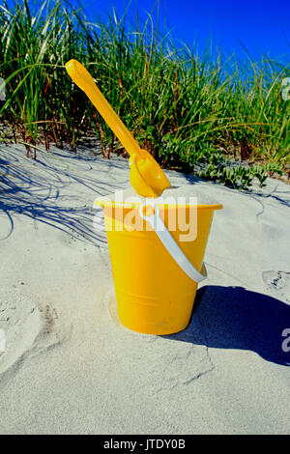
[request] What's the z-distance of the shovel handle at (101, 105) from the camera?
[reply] about 53.7 centimetres
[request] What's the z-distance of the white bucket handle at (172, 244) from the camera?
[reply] about 52.6 centimetres
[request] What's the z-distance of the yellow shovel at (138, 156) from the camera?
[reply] about 57.3 centimetres
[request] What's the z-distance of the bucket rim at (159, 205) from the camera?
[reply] about 51.6 centimetres
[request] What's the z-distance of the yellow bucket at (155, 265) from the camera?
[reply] about 55.4 centimetres
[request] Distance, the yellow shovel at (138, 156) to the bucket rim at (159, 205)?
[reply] about 9.4 centimetres
